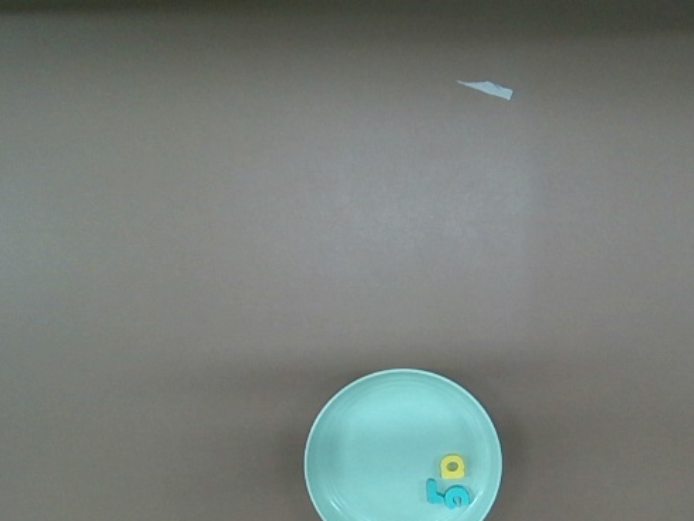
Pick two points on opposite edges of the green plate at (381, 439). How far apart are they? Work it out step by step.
Real size ≈ 19.7 cm
Opposite edges: (305, 463), (501, 463)
Apparent size = 501 - 305 = 196 px
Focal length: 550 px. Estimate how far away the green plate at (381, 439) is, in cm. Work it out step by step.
Depth = focal length * real size / apparent size = 550 * 19.7 / 196 = 55.3 cm
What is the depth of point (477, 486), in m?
0.563
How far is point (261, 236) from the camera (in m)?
0.549
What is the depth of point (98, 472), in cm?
57.2
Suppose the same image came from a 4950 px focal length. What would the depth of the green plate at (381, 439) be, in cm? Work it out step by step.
Depth = focal length * real size / apparent size = 4950 * 19.7 / 196 = 497.5 cm
